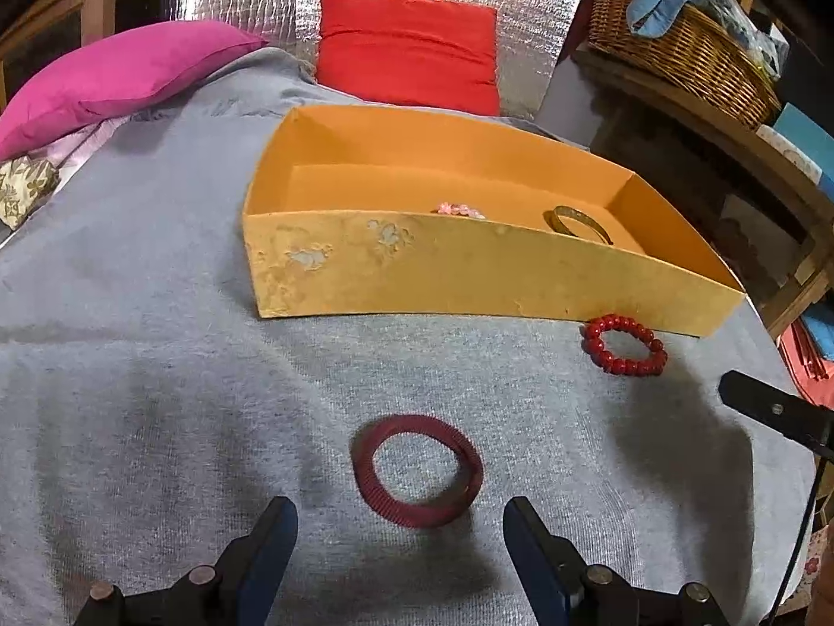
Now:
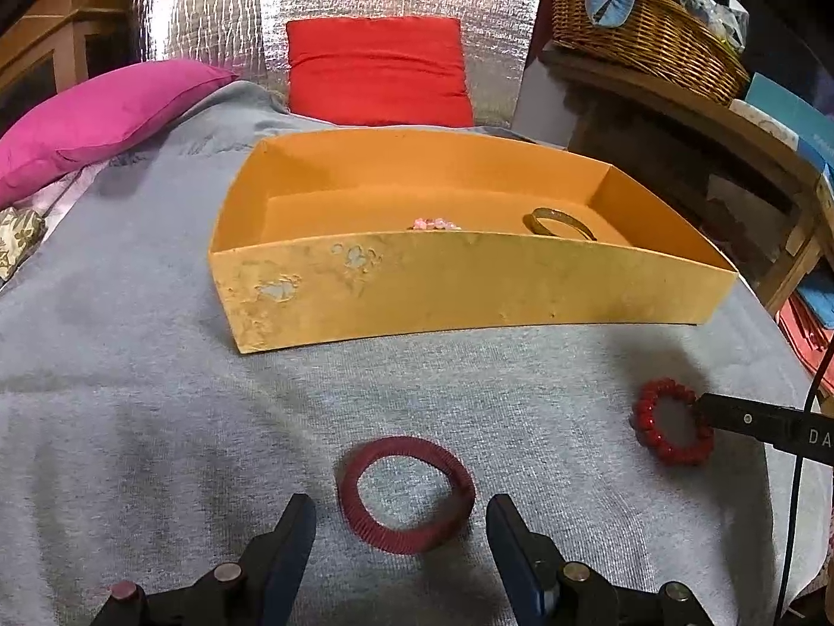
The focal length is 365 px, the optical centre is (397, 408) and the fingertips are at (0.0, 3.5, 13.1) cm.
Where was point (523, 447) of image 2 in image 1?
[530, 434]
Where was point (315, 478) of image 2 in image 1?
[331, 446]
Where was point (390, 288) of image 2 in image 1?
[416, 268]
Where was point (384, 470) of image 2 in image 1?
[398, 443]
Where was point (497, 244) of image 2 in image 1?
[525, 239]
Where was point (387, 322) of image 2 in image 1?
[409, 301]
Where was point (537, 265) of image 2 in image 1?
[559, 263]
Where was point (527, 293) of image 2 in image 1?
[546, 288]
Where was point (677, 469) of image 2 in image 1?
[669, 472]
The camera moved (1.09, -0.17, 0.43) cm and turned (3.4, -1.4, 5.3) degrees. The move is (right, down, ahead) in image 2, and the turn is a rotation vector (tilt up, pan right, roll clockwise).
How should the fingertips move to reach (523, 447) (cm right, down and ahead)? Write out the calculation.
Same point in image 1: (530, 434)
Lens distortion: small
Without the rotation = (530, 434) rotated by (-3.4, 1.4, -5.3) degrees = (544, 443)
Disparity in x = 544 − 523 = 21 px
Pixels from centre = 544 − 397 = 147 px
Depth = (focal length × move right − pixels from centre × move ahead) / disparity = (365 × 1.09 − 147 × 0.43) / 21 = (397.85 − 63.21) / 21 = 334.64 / 21 = 15.9 cm
Right of the camera ≈ 5.8 cm
Down from the camera ≈ 1.8 cm
From the fingertips = (right, down, depth) − fingertips = (5.8, 1.8, 15.9) − (0.0, 3.5, 13.1) = (5.8, -1.7, 2.8) cm
Would the fingertips close on that exact spot? no
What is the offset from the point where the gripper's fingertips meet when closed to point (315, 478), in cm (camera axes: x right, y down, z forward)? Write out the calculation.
Same point in image 1: (331, 446)
Lens distortion: too large to triangulate
Estimated depth ≈ 13.8 cm
Right of the camera = (x − centre x) × depth / focal length = (315 − 397) × 13.8 / 365 = -3.1 cm
Down from the camera = (y − centre y) × depth / focal length = (478 − 408) × 13.8 / 365 = 2.6 cm
From the fingertips = (right, down, depth) − fingertips = (-3.1, 2.6, 13.8) − (0.0, 3.5, 13.1) = (-3.1, -0.9, 0.7) cm
Would the fingertips close on that exact spot? maybe
